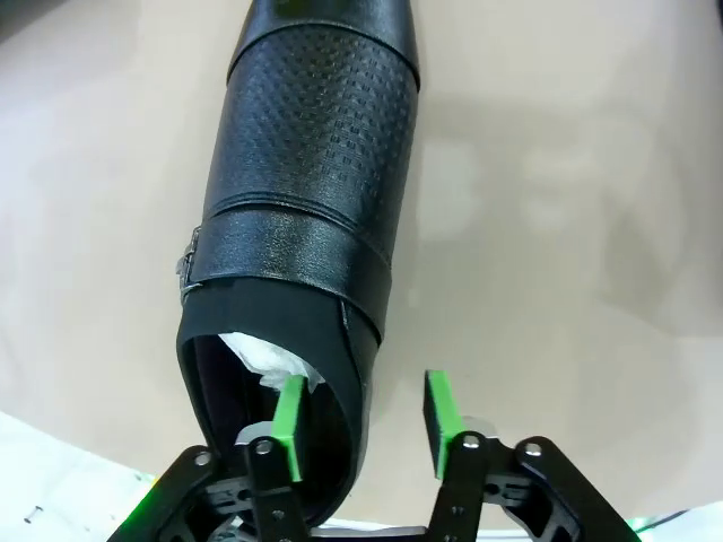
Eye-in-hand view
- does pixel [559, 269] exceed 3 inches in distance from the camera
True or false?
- true
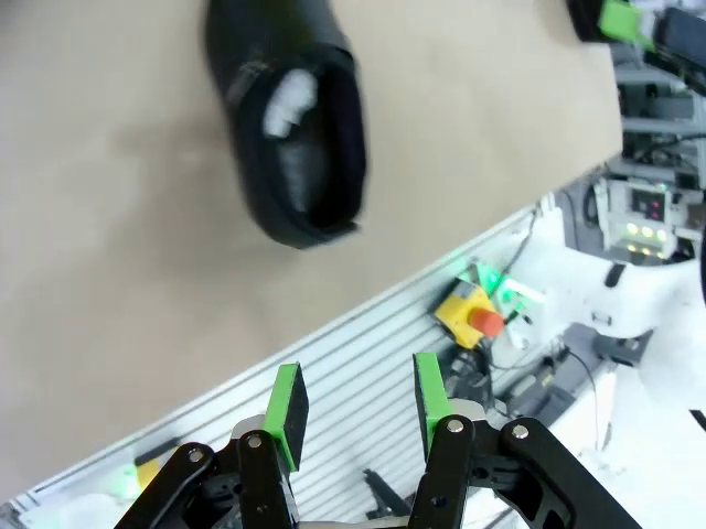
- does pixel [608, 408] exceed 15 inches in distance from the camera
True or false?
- true
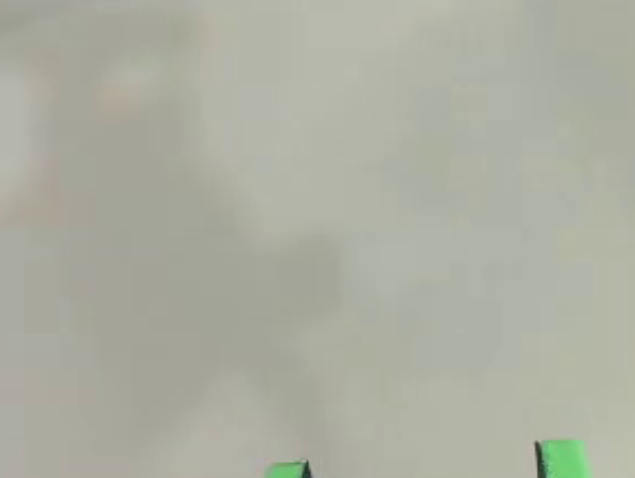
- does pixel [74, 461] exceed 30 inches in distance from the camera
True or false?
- false
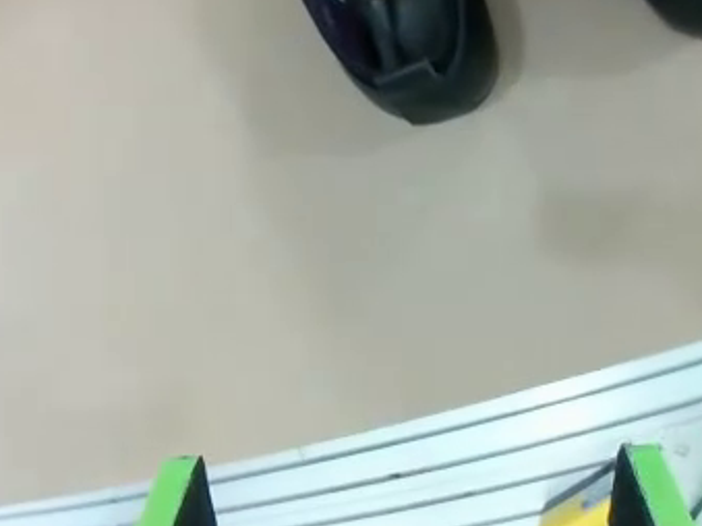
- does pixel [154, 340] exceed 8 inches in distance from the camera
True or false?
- true
